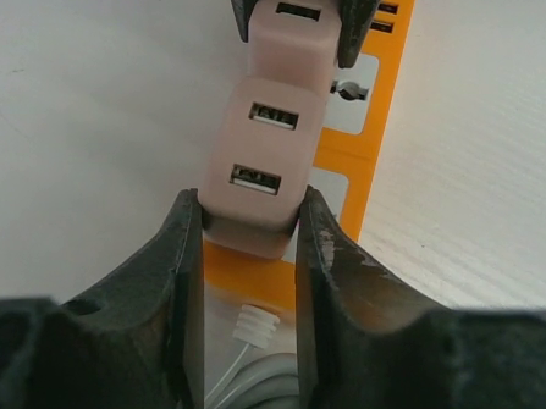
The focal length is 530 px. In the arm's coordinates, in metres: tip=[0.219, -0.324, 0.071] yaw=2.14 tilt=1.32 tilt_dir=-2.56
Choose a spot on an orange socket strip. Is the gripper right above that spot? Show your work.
Orange socket strip: pixel (255, 278)
Going straight down, the gripper lands at: (255, 201)
Offset right in the image ≈ -0.001 m
Offset up in the image ≈ -0.017 m
Image right, in the arm's axes = (cos(yaw), sin(yaw)) = (cos(2.14), sin(2.14)) = (-0.539, 0.842)
Image up, in the arm's axes = (-sin(yaw), cos(yaw)) = (-0.842, -0.539)
Move = offset right × image right + offset up × image up = -0.001 × (-0.539, 0.842) + (-0.017) × (-0.842, -0.539) = (0.015, 0.008) m
Goal = tip + move = (0.219, -0.324) + (0.015, 0.008) = (0.234, -0.316) m
Distance to move = √(0.015² + 0.008²) = 0.017 m
Lined up (within 0.02 m)? 0.017 < 0.02, so yes
